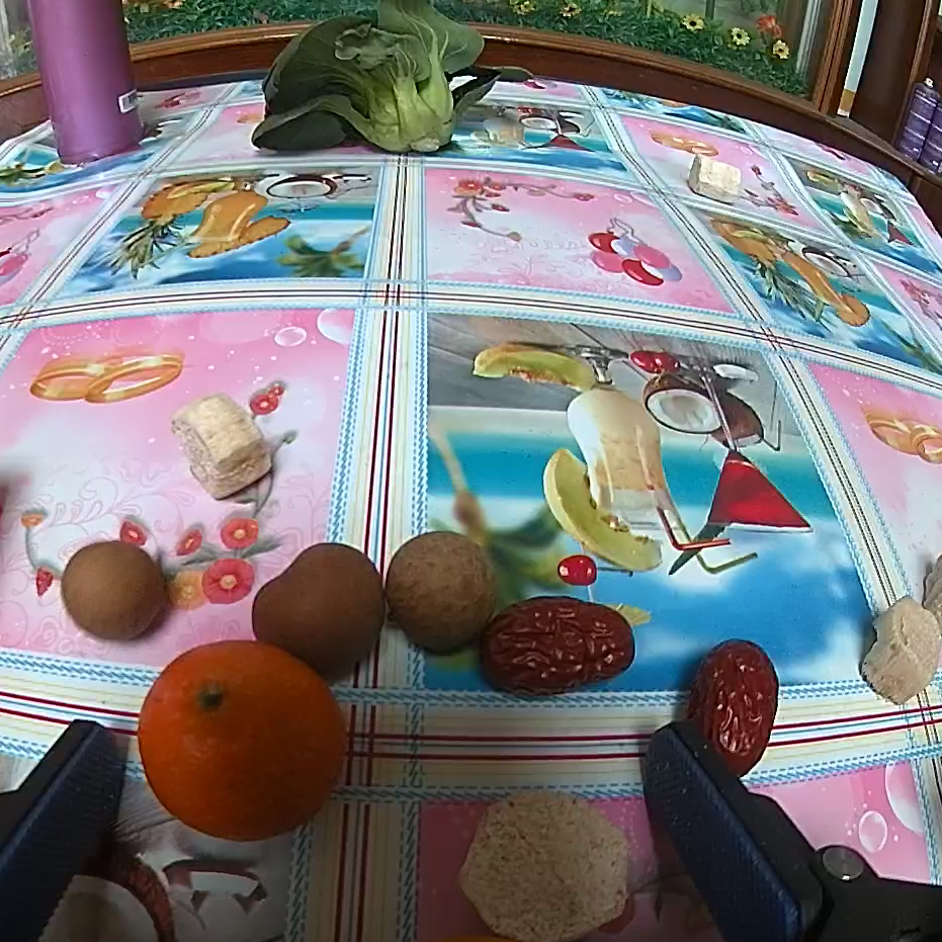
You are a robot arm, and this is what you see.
If the dark date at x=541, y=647 is pushed straight away from the tall purple flask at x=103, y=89, which way does the dark date slide in the image, left or right?
Right
Camera's view: is rightward or leftward the way to push the dark date so it ends up touching the tall purple flask?
Leftward
Which statement about distance from the camera is true: the dark date is nearer or the tall purple flask is nearer?
The dark date is nearer
Compared with the tall purple flask, does the dark date have more room between it and the photo's top edge?
Yes
If the tall purple flask were perfectly sharp in this shot, would any blur on the dark date come from it being in front of the focus or behind the focus?
In front of the focus
